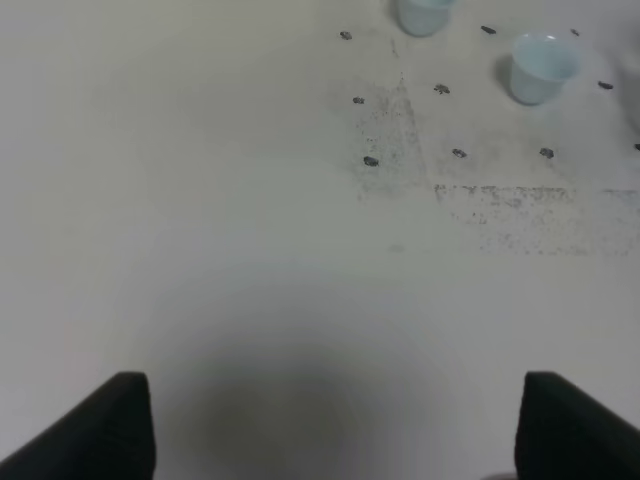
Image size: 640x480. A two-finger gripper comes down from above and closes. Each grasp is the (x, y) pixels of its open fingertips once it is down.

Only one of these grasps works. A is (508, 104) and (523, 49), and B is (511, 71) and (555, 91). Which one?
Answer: A

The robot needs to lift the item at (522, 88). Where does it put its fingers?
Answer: [[489, 62], [577, 101]]

